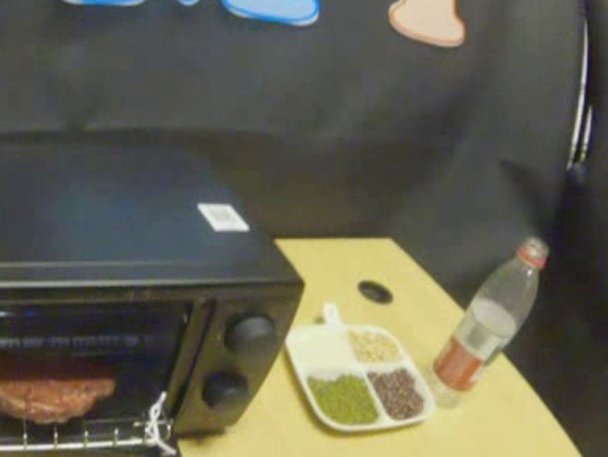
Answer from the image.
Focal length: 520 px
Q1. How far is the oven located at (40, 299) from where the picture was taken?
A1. It's roughly 25.4 centimetres from the lens.

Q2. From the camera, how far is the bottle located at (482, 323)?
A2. The camera is 50.4 centimetres from the bottle located at (482, 323).

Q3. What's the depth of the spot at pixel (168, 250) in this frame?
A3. About 32.4 centimetres from the camera.

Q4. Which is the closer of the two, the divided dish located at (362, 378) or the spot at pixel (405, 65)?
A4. I'd say the divided dish located at (362, 378).

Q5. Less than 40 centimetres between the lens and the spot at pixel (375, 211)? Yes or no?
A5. No

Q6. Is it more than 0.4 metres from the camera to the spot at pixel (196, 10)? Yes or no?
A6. Yes

